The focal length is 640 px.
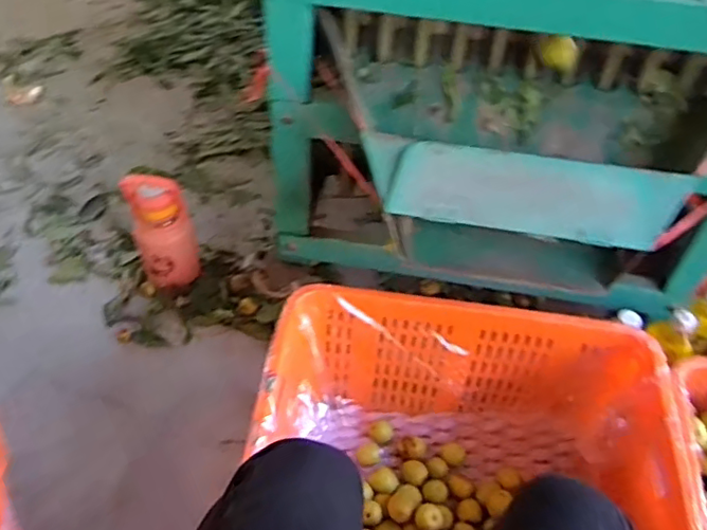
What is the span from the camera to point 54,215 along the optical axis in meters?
1.349

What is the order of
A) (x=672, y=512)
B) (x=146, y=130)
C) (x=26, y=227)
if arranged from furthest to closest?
(x=146, y=130) > (x=26, y=227) > (x=672, y=512)

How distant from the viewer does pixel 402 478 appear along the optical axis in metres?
0.987

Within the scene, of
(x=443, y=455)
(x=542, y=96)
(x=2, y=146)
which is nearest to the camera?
(x=542, y=96)

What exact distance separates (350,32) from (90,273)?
0.705m

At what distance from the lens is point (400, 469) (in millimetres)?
992

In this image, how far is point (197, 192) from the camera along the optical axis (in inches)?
56.10

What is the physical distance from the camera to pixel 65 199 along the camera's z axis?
137.0 cm

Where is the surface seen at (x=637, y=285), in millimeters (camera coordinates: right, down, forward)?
(469, 34, 1061)

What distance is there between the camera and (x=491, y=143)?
34.95 inches

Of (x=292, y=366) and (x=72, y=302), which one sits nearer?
(x=292, y=366)

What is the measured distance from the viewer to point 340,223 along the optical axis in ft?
4.563

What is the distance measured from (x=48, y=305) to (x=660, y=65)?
1.092m

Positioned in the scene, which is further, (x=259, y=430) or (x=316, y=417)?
(x=316, y=417)

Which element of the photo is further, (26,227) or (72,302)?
(26,227)

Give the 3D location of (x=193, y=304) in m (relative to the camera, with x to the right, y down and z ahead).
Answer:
(-0.301, 0.074, 1.185)

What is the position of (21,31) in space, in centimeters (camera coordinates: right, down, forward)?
(-101.3, -71.1, 196.5)

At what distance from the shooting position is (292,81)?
87.6cm

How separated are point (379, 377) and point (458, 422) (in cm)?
15.0

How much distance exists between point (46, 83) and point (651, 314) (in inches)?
58.95

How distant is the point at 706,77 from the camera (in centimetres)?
91.9

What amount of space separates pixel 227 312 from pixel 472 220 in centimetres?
57.1

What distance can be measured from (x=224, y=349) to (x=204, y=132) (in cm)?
65.2
